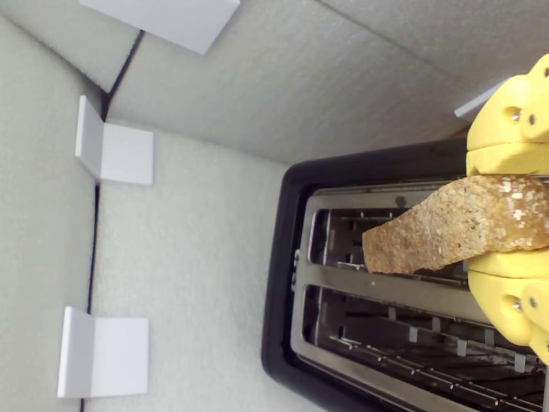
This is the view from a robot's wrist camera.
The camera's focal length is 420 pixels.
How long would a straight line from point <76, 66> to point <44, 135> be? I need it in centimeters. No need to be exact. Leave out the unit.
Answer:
11
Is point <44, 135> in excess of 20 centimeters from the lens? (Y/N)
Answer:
Y
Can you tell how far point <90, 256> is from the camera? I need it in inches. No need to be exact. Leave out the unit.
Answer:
17
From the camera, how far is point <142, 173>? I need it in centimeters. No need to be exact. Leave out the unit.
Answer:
52
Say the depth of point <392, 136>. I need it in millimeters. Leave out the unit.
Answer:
590
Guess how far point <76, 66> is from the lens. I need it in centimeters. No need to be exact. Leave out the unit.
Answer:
46
